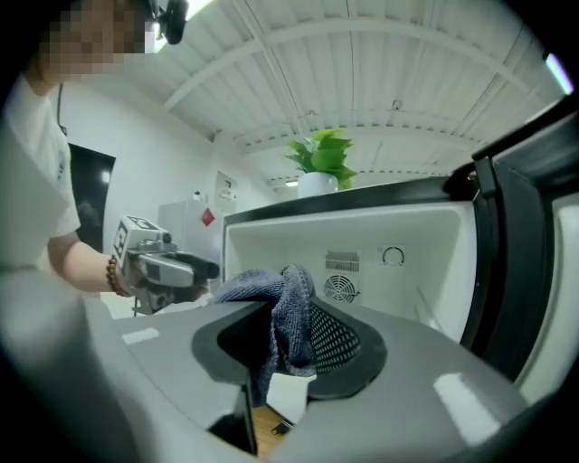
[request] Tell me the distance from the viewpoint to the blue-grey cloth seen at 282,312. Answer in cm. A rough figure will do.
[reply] 8 cm
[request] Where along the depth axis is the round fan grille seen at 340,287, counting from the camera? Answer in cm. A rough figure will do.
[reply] 31 cm
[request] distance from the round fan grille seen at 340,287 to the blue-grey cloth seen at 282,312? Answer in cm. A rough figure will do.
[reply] 28 cm
